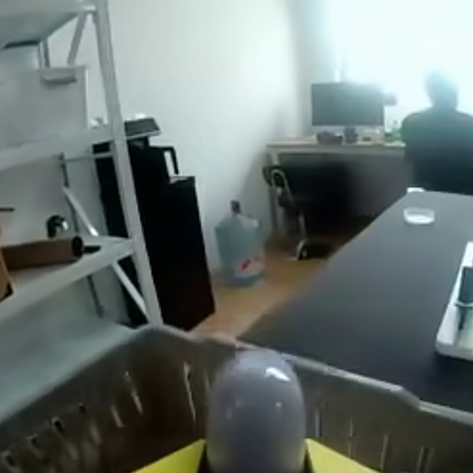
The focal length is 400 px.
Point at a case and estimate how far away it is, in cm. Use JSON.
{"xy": [255, 427], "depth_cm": 9.1}
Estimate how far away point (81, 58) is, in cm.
147.9
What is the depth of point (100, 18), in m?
1.052
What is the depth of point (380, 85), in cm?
248.6
